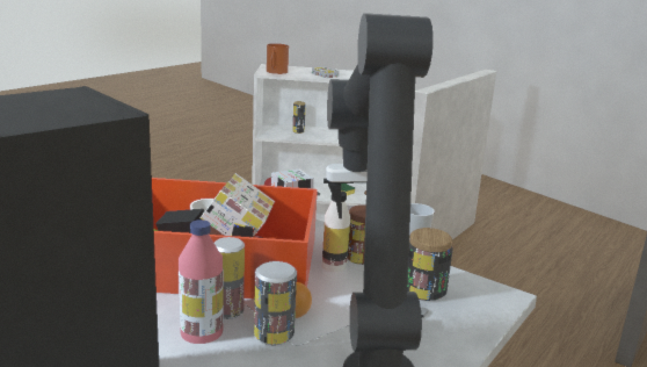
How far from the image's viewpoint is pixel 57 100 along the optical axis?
0.774 m

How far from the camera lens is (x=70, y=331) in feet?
2.468

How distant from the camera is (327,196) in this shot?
2893 mm

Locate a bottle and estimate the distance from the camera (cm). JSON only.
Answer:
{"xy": [335, 237], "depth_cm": 126.7}

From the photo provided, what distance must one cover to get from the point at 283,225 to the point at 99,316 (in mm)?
666

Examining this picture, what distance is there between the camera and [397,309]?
0.900 m

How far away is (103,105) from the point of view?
76.7 centimetres

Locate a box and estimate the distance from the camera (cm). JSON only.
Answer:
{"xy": [238, 207], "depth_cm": 118.5}

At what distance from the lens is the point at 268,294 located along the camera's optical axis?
1.021 m

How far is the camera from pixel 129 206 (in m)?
0.755

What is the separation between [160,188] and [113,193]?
26.39 inches

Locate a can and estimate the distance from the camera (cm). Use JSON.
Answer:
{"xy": [232, 275], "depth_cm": 109.3}

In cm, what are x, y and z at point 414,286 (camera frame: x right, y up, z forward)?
(17.1, -19.2, 120.2)

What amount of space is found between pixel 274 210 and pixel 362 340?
556mm

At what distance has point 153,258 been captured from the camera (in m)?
0.804

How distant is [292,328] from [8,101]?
546mm

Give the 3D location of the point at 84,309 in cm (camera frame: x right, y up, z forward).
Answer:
(-27.2, -14.3, 75.6)
